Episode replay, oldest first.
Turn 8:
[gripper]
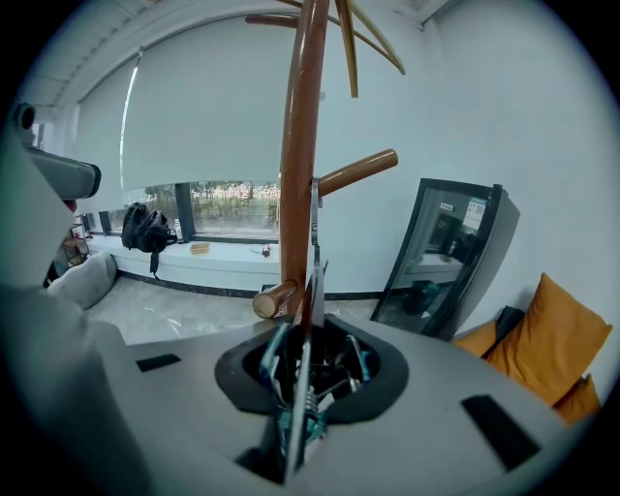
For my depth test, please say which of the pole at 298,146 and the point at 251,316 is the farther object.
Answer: point at 251,316
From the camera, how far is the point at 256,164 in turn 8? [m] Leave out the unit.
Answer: 0.965
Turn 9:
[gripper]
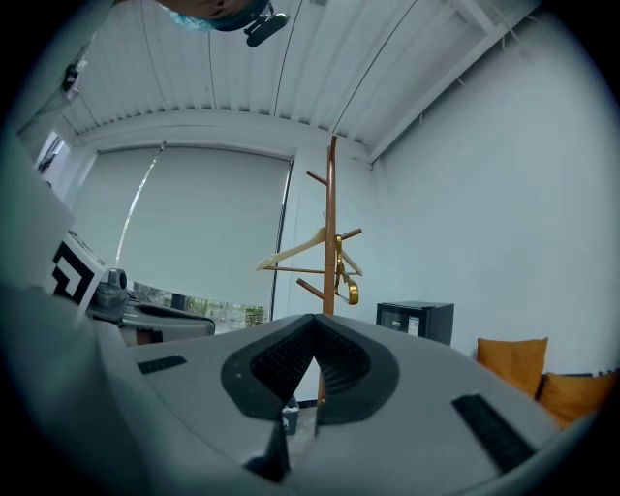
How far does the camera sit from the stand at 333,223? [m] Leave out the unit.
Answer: 0.461
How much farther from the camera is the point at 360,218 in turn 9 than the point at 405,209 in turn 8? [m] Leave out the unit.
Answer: 0.546
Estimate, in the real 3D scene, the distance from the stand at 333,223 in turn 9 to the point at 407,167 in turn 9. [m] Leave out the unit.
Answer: 1.439
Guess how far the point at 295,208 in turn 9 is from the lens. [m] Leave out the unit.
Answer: 1.321
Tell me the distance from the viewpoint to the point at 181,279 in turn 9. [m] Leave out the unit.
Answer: 1.042
